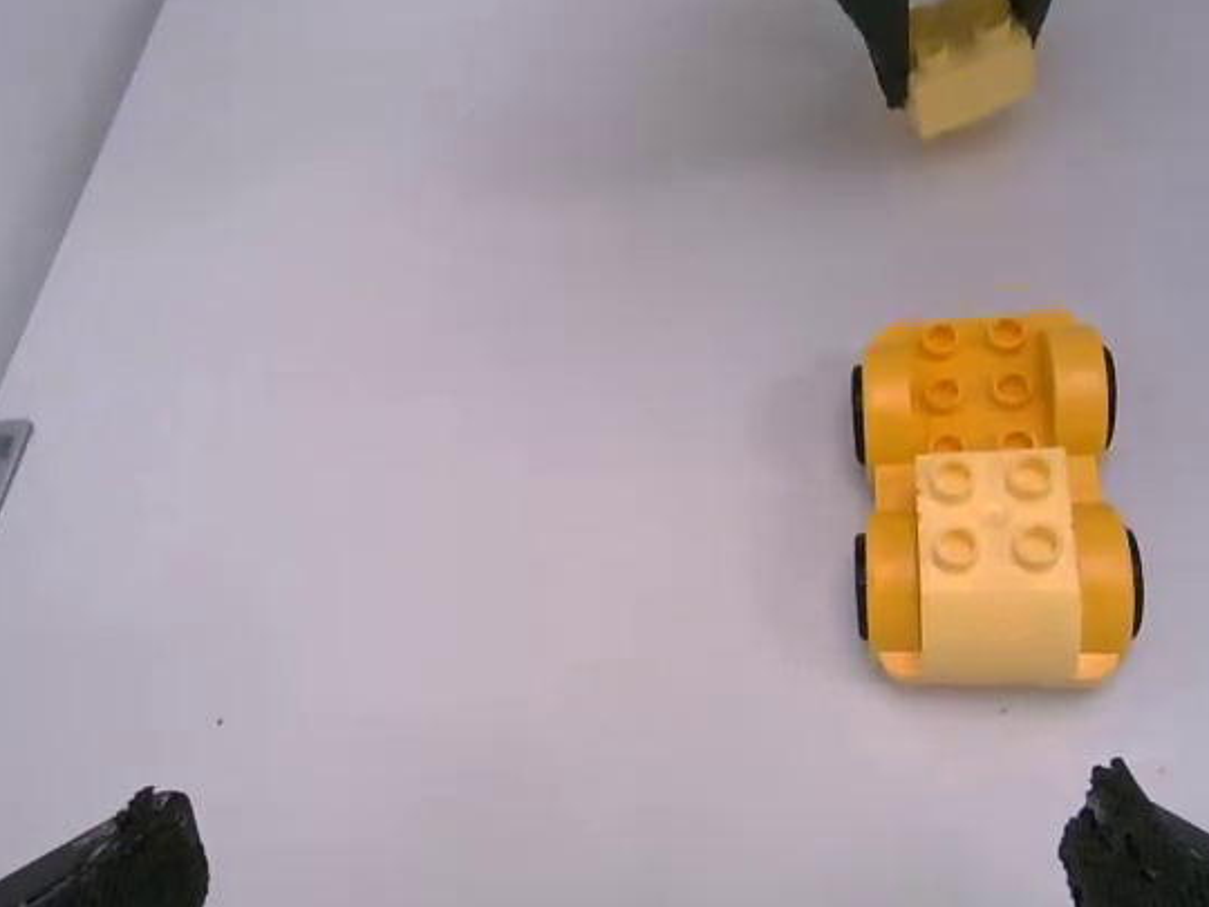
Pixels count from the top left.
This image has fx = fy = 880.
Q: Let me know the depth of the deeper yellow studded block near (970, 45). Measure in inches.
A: Around 9.5 inches.
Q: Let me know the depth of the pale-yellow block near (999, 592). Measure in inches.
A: Around 7.3 inches.
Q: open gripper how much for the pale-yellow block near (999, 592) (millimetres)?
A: Close to 31 millimetres.
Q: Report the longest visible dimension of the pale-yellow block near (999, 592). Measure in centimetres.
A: 5.1 centimetres or so.
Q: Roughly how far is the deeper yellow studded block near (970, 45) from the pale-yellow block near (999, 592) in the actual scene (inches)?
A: Somewhere around 6.3 inches.
